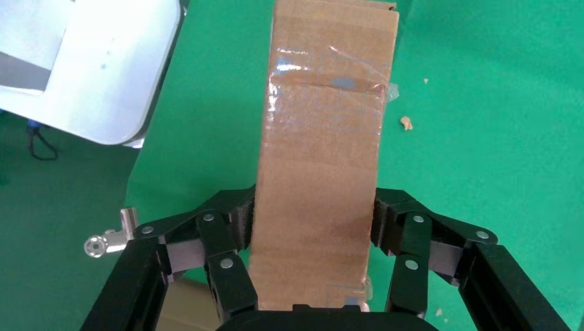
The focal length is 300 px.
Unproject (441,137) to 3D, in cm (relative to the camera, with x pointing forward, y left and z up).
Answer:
(40.3, -19.8, 4.2)

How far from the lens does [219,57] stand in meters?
0.403

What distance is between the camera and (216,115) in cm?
40.2

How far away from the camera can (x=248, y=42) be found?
0.401m

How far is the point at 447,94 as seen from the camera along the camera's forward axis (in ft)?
1.320

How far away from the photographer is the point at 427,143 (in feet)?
1.324

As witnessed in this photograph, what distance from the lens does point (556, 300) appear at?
1.268 feet

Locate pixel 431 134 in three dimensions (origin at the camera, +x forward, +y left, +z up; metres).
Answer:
(0.404, -0.185, 0.046)

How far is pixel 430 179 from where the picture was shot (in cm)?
40.4

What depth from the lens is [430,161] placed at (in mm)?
404

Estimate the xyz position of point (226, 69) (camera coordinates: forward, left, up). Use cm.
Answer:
(40.2, 9.1, 13.3)

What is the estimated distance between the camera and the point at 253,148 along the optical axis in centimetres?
39.6
